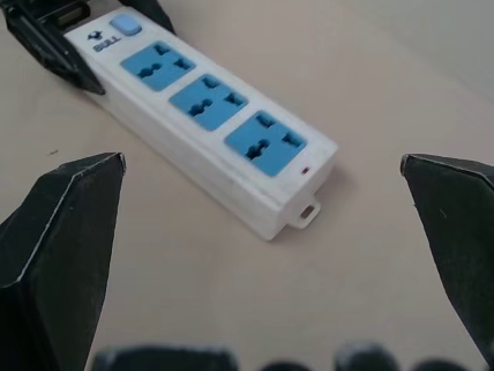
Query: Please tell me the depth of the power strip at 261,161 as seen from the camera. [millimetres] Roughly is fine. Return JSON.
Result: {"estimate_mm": 240}
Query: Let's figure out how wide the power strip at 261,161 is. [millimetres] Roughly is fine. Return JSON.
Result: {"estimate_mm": 64}
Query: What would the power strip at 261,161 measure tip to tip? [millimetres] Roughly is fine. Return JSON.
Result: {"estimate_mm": 188}
